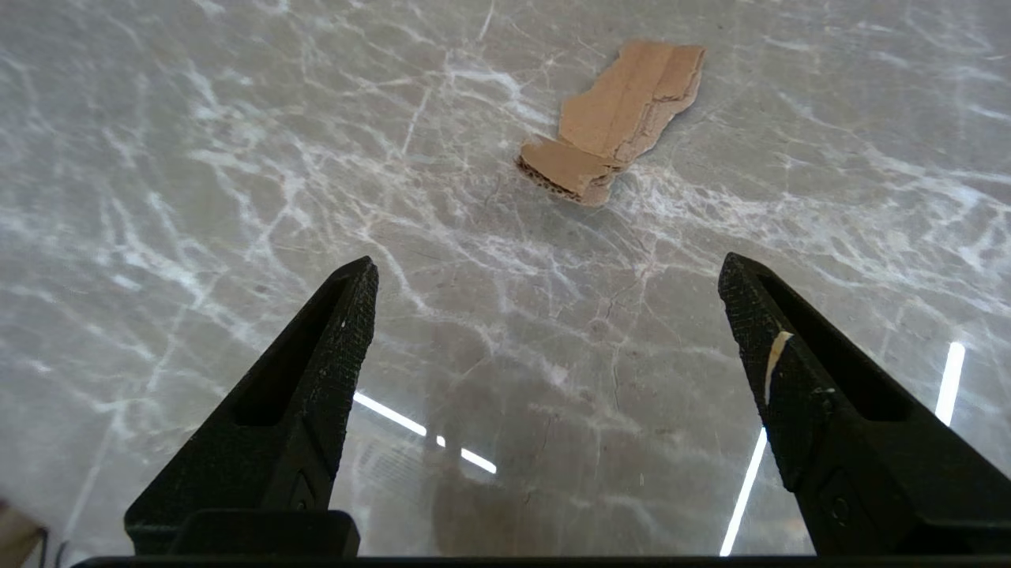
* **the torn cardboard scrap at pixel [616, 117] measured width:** 3 centimeters
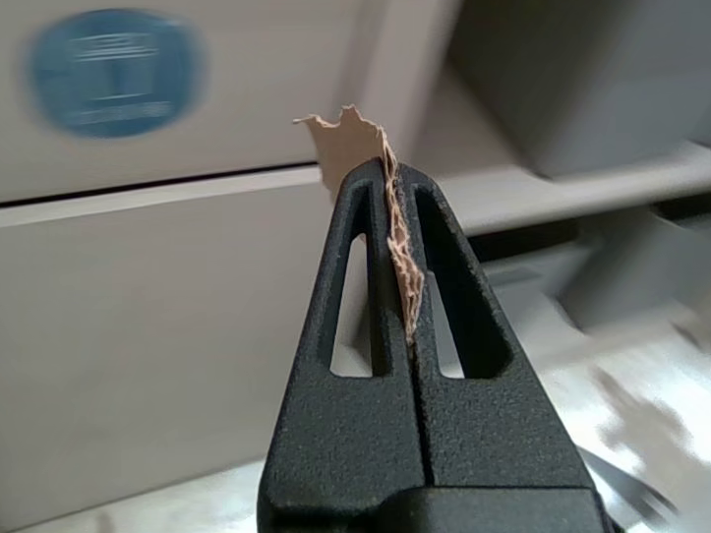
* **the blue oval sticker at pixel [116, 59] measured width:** 10 centimeters
